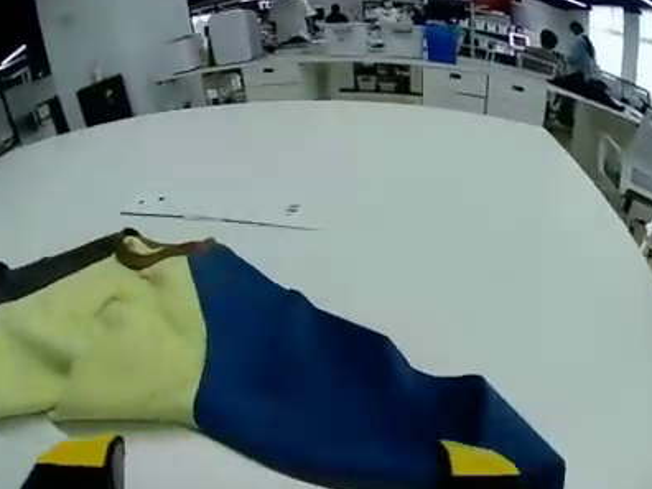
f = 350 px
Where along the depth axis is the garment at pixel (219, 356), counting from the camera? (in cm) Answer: 22.8 cm
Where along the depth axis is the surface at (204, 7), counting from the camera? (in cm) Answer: 480.1 cm
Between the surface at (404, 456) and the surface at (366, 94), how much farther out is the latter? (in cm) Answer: 395.5 cm
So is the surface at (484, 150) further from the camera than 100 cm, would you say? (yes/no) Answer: no
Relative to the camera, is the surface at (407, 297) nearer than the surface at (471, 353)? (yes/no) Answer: no
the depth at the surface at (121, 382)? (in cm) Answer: 18.7 cm
